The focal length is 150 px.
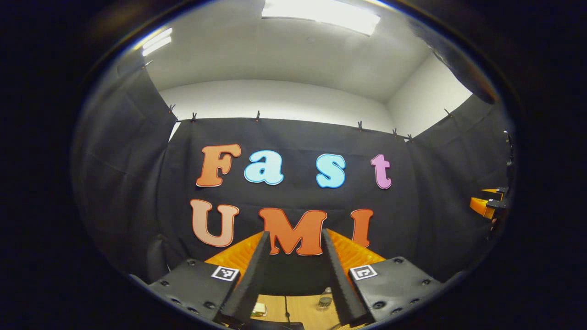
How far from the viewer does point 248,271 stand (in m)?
0.075

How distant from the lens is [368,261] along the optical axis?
8.1 centimetres

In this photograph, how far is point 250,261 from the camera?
0.296 feet

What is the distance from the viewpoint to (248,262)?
0.088 meters
